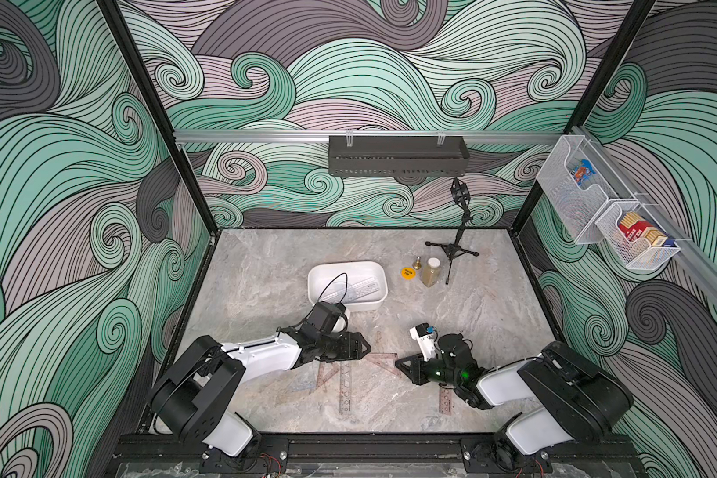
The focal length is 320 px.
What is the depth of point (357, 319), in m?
0.989
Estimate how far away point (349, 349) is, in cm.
77.8
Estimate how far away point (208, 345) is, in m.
0.483
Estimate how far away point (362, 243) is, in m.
1.194
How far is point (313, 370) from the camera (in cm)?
88.3
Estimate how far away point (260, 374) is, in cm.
57.0
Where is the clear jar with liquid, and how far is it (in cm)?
(430, 273), 100.7 cm
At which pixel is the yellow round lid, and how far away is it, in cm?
(406, 273), 109.9 cm
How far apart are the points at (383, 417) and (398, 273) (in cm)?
46.3
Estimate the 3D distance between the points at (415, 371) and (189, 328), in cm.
67.1
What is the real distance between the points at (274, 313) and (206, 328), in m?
0.205
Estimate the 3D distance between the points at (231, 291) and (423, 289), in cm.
63.8
